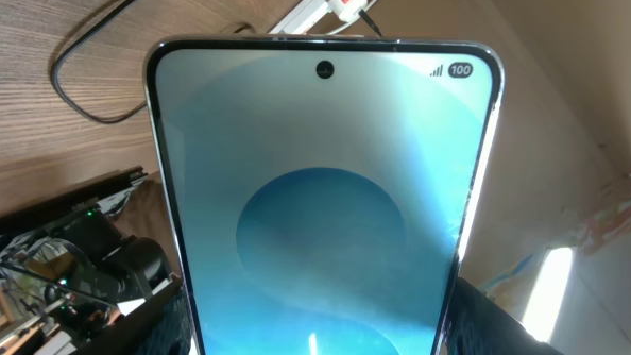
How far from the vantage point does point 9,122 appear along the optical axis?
258 millimetres

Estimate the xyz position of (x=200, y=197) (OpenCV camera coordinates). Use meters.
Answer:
(-0.026, 0.004, 0.079)

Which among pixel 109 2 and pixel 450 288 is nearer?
pixel 450 288

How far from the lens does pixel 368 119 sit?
0.227ft

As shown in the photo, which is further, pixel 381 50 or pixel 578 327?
pixel 578 327

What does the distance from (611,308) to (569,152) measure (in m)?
0.462

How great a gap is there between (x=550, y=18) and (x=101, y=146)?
0.798m

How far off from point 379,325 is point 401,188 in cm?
4.0

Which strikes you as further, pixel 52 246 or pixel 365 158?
pixel 52 246

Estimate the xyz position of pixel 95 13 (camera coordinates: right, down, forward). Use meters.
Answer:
(-0.143, -0.106, 0.223)

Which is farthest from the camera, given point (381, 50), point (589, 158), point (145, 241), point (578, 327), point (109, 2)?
point (578, 327)

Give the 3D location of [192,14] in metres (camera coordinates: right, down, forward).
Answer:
(-0.109, -0.145, 0.304)

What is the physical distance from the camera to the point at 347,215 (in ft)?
0.256

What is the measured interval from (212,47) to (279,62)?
13 mm

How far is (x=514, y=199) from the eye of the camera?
2.944ft

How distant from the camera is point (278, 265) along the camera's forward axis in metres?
0.085

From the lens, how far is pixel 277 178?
75 mm

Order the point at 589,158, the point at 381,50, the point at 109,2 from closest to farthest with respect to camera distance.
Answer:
the point at 381,50, the point at 109,2, the point at 589,158

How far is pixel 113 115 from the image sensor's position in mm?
366

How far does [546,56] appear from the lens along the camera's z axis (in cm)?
75.1

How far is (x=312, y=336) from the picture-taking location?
0.094 meters

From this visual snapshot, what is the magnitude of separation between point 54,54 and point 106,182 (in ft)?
1.161

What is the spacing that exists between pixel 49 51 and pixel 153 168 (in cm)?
47.7
